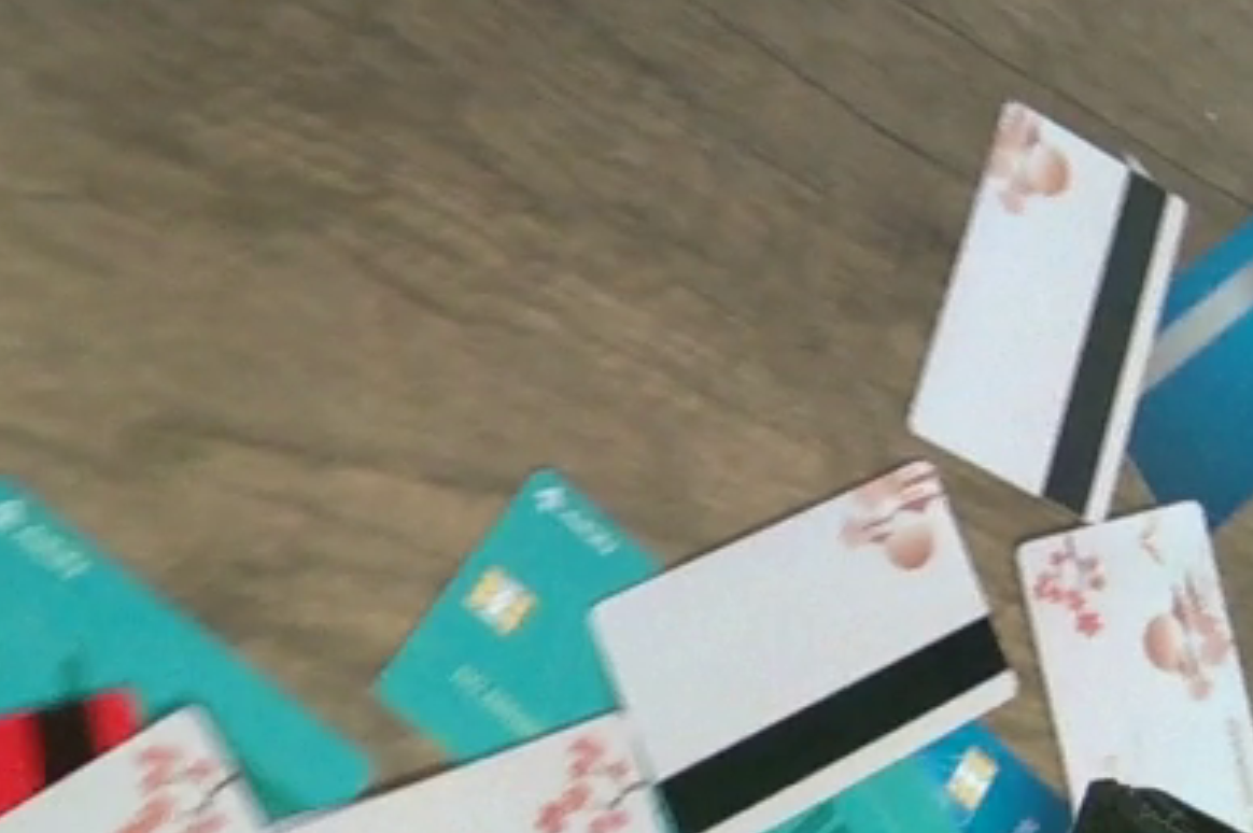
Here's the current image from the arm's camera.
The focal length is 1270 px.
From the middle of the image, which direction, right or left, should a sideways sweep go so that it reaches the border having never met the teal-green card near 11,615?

right

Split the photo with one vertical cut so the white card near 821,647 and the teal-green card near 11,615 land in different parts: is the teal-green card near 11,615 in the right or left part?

left

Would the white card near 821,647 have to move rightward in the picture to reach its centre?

no

